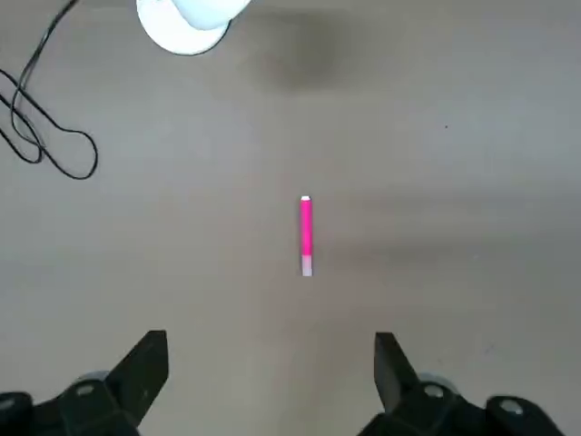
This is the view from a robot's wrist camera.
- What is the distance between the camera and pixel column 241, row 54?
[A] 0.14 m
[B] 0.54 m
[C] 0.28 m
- B
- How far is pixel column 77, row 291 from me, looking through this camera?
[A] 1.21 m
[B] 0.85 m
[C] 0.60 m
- C
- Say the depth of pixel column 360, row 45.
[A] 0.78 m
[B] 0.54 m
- B
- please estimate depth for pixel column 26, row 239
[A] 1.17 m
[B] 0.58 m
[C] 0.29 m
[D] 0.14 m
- B
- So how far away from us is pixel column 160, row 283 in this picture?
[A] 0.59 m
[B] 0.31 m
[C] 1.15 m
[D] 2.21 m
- A
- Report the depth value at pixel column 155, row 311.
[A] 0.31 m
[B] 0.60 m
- B
